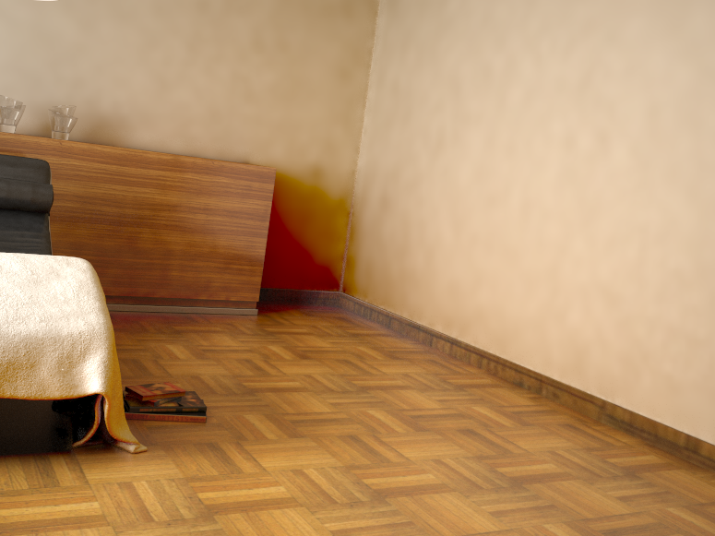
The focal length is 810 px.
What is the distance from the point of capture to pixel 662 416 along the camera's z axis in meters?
3.33

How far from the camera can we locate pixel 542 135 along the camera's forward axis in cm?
400

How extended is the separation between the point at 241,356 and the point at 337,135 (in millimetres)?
2110

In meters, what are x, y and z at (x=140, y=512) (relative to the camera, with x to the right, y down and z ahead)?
(-0.55, 0.62, 2.18)

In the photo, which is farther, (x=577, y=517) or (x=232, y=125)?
(x=232, y=125)

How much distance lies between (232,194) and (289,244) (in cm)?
81

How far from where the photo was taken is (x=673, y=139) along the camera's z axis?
3308 mm

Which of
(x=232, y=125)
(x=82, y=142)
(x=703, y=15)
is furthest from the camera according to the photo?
(x=232, y=125)

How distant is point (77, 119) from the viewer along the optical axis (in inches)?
174

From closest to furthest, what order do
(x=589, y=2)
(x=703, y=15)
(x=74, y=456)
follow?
(x=74, y=456) → (x=703, y=15) → (x=589, y=2)

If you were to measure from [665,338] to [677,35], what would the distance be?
1.26m

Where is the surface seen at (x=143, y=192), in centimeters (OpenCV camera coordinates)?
(-119, -42, 454)

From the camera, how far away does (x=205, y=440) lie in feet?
9.05

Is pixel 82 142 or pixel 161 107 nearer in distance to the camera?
pixel 82 142

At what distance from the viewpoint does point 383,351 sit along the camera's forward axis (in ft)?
14.6

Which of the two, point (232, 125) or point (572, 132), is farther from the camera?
point (232, 125)

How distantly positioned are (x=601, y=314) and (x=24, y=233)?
2528 millimetres

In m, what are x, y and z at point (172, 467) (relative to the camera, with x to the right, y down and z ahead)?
(-0.54, 0.58, 2.50)

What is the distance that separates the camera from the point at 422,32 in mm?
5023

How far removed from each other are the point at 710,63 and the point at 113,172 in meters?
3.05

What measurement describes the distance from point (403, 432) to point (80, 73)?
294 centimetres

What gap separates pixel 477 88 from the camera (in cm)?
449

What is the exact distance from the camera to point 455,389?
12.6 ft
